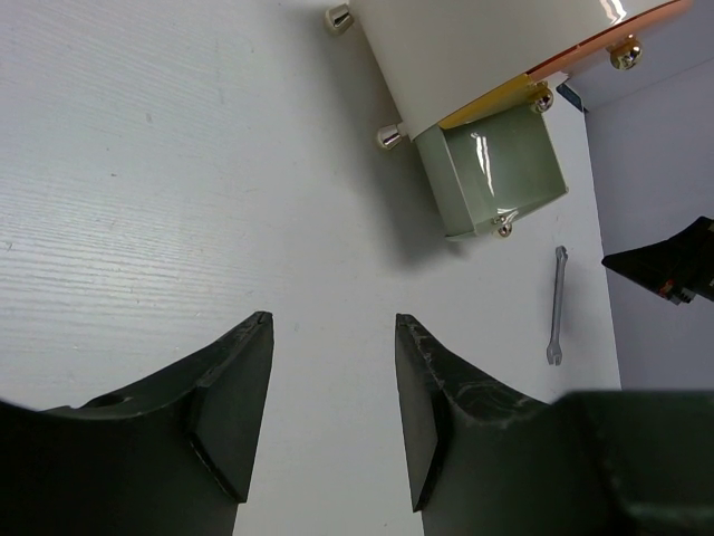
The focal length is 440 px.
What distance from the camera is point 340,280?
39.5 centimetres

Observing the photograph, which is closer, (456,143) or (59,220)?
(59,220)

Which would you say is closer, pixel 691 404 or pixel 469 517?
pixel 691 404

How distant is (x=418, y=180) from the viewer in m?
0.488

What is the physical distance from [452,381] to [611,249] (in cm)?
88.5

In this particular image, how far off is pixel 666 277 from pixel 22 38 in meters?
0.644

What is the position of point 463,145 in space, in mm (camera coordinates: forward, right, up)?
(417, 110, 121)

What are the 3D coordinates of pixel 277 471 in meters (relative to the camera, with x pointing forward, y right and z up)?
(0.327, -0.053, -0.149)

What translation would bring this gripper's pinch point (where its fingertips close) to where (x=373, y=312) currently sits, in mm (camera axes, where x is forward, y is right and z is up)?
(264, 28, -21)

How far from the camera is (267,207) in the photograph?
36.0 centimetres

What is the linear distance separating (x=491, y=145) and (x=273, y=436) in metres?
0.341

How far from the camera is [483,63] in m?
0.316

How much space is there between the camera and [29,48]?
270mm

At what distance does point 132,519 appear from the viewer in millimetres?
62

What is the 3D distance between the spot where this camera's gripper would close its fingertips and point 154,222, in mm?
205

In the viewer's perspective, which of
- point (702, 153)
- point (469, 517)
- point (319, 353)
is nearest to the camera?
point (469, 517)

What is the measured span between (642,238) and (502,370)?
473mm

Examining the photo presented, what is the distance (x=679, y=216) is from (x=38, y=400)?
920mm

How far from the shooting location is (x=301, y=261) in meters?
0.372

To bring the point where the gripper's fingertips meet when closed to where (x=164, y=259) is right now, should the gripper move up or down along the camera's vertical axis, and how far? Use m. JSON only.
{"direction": "up", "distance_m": 0.026}

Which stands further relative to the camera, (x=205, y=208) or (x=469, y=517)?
(x=205, y=208)

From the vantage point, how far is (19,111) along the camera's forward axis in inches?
10.29

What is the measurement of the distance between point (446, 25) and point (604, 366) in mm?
615

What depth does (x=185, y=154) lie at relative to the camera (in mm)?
323

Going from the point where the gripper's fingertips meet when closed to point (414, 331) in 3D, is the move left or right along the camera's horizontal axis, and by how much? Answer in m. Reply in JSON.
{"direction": "right", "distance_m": 0.024}

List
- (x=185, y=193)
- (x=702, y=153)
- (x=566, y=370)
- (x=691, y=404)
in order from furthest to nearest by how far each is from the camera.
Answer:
(x=702, y=153)
(x=566, y=370)
(x=185, y=193)
(x=691, y=404)

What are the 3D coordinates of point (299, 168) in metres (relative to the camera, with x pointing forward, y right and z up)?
(0.387, -0.043, 0.092)
